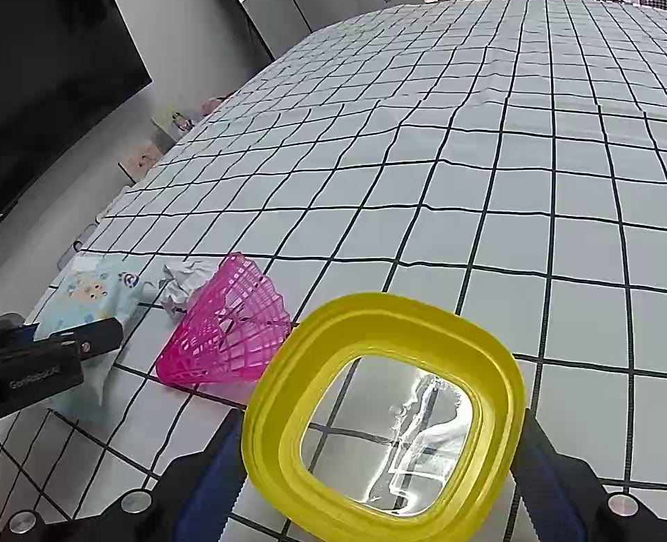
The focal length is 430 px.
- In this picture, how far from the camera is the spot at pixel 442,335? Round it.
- It's about 12 centimetres away.
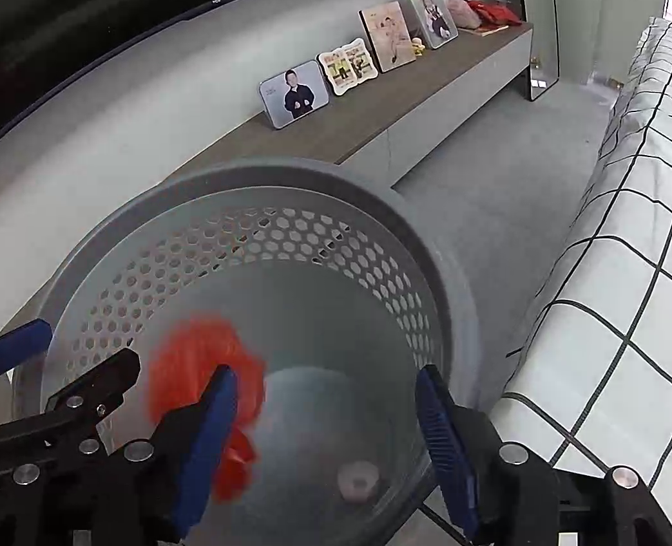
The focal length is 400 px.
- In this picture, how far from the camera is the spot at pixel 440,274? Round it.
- It's about 18 centimetres away.
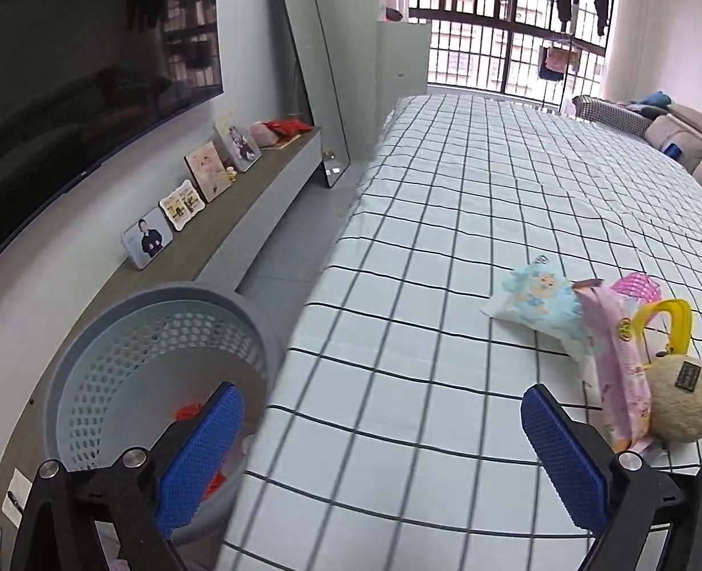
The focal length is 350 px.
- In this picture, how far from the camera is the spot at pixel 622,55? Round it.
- It's about 224 centimetres away.
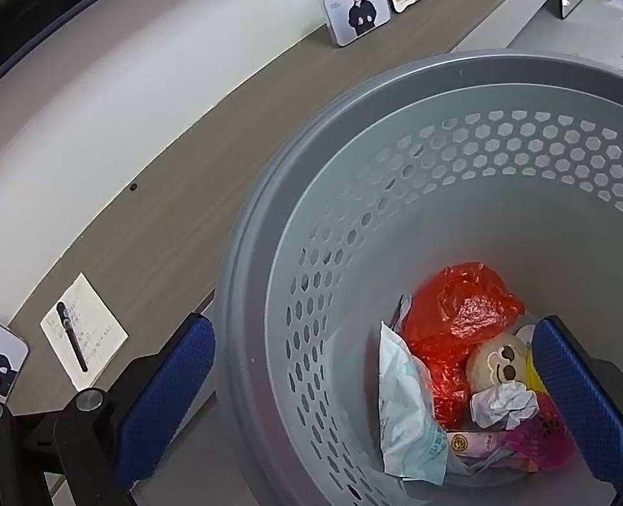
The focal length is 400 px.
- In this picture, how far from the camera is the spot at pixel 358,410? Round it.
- It's about 23 centimetres away.
